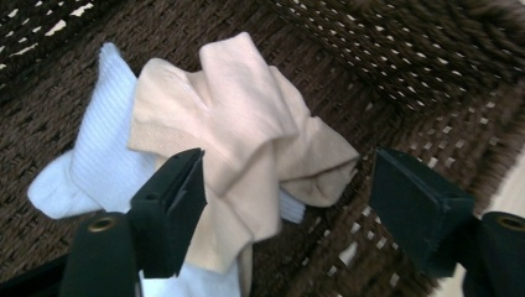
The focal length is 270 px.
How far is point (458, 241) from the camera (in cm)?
6.9
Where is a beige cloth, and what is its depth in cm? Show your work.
Pixel: (228, 109)
Edges: (144, 68), (277, 213)
Apparent size = sqrt((277 - 144)^2 + (213 - 68)^2) = 197 px
Actual size: about 12.0 cm
Depth = focal length * actual size / apparent size = 270 * 12.0 / 197 = 16.4 cm
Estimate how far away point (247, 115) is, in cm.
15.3
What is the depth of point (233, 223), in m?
0.149
